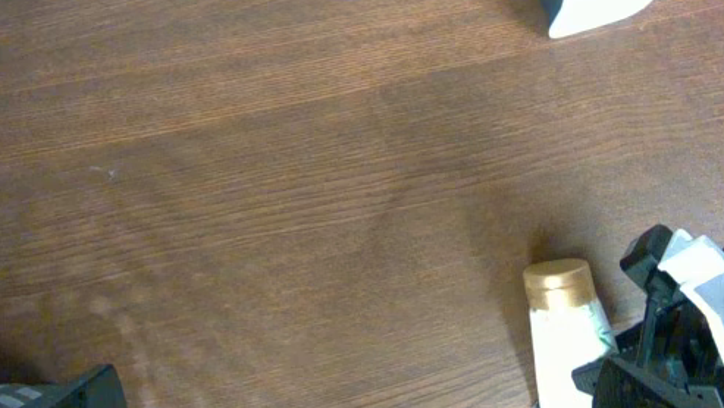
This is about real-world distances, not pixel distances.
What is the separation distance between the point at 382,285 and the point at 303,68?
192 millimetres

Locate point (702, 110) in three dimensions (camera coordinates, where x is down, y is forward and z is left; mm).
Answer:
(-80, 408, -293)

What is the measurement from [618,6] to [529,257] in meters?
0.212

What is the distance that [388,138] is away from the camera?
399mm

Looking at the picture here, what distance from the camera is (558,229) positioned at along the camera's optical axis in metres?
0.395

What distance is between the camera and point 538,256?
1.288 feet

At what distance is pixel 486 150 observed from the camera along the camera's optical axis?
400mm

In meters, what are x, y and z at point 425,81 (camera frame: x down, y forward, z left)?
(-0.103, 0.404, -0.053)

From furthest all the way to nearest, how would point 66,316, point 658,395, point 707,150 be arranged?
point 707,150
point 66,316
point 658,395

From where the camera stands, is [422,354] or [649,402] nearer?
[649,402]

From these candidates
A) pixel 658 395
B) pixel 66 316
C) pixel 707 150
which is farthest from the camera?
pixel 707 150

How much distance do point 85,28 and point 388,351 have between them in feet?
1.205

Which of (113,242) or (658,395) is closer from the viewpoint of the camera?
(658,395)

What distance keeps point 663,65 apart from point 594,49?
0.062 meters

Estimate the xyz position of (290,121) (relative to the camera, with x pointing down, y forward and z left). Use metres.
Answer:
(-0.068, 0.398, 0.059)

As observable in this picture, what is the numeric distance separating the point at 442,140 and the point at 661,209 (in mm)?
194

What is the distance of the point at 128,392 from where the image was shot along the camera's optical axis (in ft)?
1.227

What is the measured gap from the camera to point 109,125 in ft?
1.292

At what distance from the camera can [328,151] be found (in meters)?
0.396

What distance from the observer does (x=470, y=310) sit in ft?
1.269

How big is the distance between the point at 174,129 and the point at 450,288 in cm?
26.2

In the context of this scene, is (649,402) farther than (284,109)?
No

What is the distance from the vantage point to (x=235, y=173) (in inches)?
15.46
